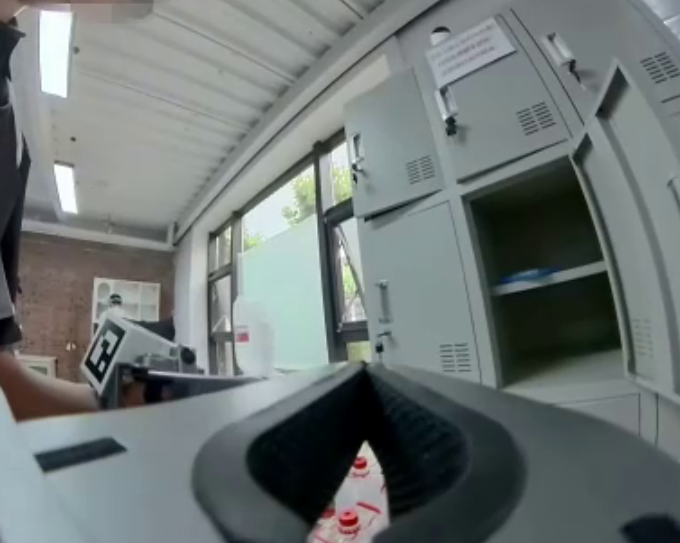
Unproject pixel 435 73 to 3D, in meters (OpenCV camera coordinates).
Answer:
(0.247, -0.533, 0.586)

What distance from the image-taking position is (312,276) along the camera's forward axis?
2191mm

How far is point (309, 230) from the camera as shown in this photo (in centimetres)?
226.7

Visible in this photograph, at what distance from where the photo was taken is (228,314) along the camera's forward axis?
11.398 ft

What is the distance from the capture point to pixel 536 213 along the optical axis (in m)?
0.74

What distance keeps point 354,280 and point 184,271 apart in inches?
123.00

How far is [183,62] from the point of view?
1.52m

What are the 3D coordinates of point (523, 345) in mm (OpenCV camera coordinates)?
(607, 268, 792)

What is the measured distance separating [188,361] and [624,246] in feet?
2.03

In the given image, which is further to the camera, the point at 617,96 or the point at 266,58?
the point at 266,58

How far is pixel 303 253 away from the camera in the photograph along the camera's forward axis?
2.30 metres

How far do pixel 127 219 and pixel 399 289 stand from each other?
4.75 m

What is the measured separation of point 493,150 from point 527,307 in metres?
0.57

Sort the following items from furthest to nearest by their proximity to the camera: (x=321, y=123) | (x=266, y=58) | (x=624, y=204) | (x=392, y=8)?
(x=321, y=123) → (x=266, y=58) → (x=392, y=8) → (x=624, y=204)

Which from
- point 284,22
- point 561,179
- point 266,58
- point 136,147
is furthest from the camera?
point 136,147

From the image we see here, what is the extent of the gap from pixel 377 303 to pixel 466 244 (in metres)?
0.28

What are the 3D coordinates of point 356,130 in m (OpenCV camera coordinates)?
(0.042, -0.431, 0.767)

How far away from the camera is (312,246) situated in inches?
87.34

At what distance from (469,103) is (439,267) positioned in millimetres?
405

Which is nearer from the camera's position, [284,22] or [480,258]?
[480,258]

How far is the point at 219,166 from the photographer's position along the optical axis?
2.88 metres

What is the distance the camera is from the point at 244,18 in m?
1.28

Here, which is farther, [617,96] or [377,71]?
[377,71]
